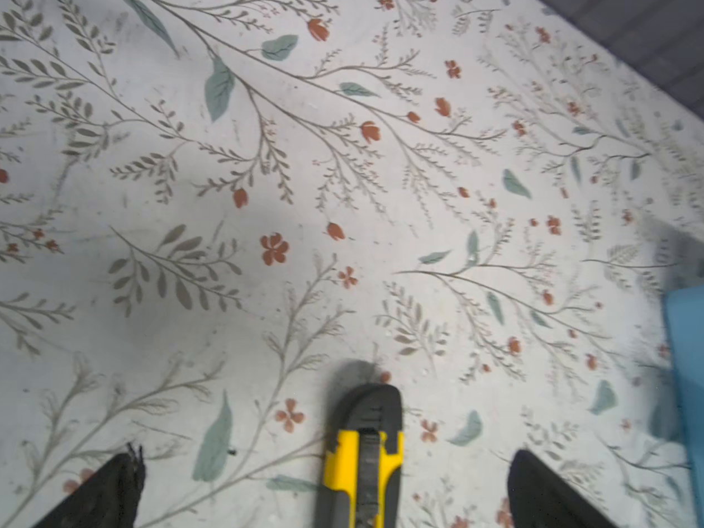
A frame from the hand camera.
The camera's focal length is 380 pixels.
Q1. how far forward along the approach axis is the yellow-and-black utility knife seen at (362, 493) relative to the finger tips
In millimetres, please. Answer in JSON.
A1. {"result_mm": 48}

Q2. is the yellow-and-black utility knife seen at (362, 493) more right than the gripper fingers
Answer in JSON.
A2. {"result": true}

